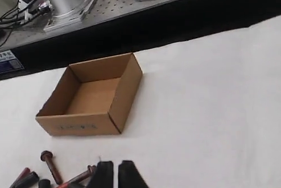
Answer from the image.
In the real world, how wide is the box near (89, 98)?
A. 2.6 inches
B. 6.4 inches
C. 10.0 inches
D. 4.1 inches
B. 6.4 inches
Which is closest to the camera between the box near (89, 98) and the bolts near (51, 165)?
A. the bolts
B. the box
A. the bolts
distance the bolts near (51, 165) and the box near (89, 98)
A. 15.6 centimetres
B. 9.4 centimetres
A. 15.6 centimetres
